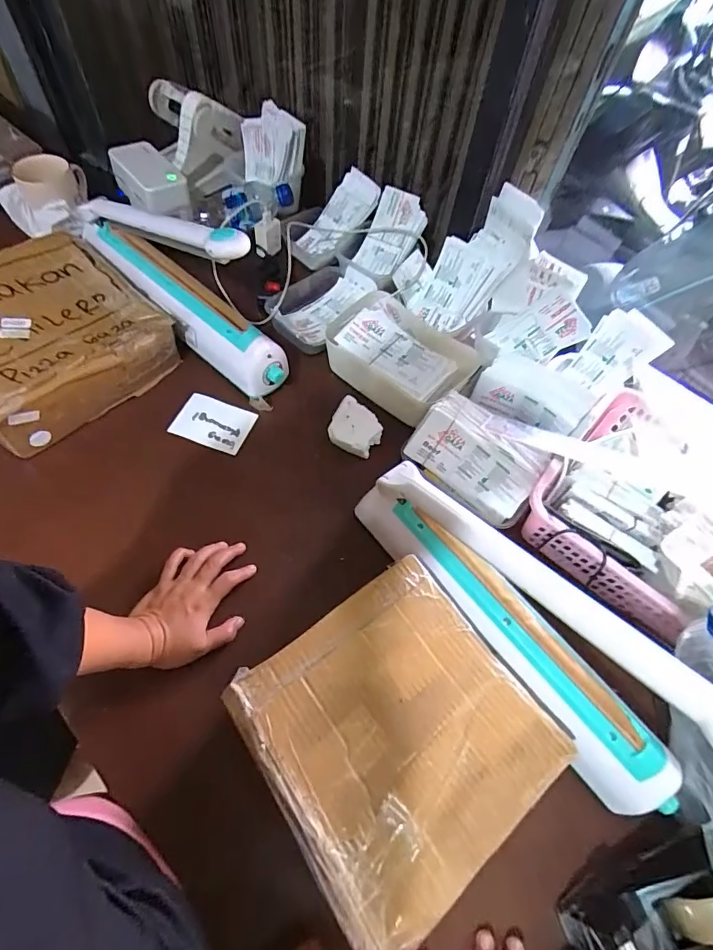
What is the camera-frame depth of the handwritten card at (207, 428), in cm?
65.7
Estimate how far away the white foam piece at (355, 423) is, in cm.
64.4
